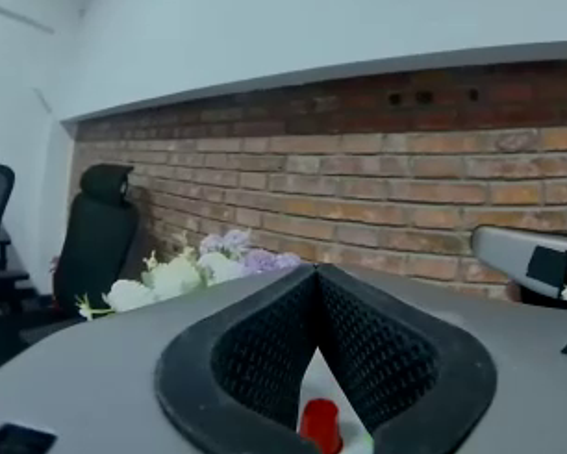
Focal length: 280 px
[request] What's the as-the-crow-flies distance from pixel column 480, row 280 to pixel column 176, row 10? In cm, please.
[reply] 138.0 cm
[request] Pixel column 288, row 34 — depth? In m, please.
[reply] 0.614 m
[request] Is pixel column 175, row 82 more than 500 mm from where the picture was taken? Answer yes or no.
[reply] yes
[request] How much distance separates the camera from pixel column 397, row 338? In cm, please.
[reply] 8.0 cm
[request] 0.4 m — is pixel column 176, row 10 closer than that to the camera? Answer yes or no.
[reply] no
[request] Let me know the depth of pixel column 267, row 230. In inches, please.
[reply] 34.7 in
